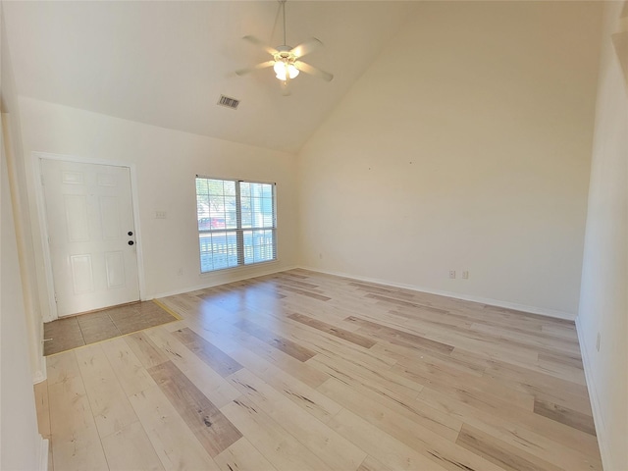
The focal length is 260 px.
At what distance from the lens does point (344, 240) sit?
5.27 metres

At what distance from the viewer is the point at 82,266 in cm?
351

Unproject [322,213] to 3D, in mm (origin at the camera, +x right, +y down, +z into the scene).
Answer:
(181, -479, 5652)

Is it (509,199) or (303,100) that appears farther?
(303,100)

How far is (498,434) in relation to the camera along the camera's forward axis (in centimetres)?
156

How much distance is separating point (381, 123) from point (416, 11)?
5.15 ft

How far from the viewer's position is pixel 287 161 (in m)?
5.86

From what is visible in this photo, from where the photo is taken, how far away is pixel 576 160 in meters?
3.04

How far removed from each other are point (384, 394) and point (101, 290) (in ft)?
12.9

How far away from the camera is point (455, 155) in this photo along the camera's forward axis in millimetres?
3816

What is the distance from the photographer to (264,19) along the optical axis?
3158mm

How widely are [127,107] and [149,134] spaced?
464 mm

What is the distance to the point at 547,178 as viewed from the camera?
320cm

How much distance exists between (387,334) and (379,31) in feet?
14.2

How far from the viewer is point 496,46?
337cm

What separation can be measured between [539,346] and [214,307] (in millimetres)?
3768

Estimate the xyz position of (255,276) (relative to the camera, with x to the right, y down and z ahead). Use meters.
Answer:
(-1.22, 0.85, 5.43)

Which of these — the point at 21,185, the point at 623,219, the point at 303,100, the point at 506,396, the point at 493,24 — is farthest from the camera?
the point at 303,100

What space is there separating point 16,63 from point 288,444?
14.2 ft

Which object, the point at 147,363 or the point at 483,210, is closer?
the point at 147,363

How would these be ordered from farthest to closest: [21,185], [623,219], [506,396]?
[21,185] > [506,396] > [623,219]

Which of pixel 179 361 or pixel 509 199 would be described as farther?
pixel 509 199

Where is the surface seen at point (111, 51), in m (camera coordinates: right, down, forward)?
(-2.22, -2.01, 2.85)
